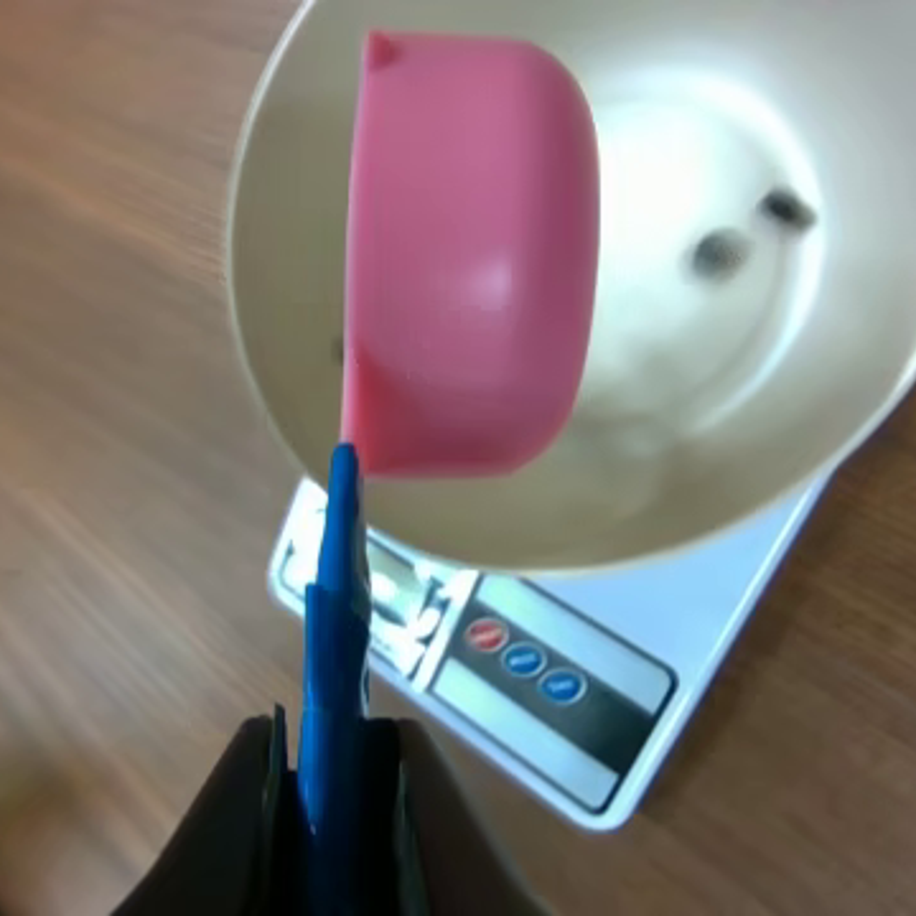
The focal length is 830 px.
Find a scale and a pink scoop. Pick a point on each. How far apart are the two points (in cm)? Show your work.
Scale: pixel (561, 665), depth ≈ 25.6 cm
Pink scoop: pixel (469, 283), depth ≈ 10.7 cm
Difference across the image ≈ 10.2 cm
Depth difference = 25.6 − 10.7 = 14.9 cm
Distance = √(difference across the image² + depth difference²) = √(10.2² + 14.9²) = 18.1 cm
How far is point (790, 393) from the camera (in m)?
0.20
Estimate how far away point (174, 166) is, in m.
0.38
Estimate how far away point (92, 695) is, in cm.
40.4
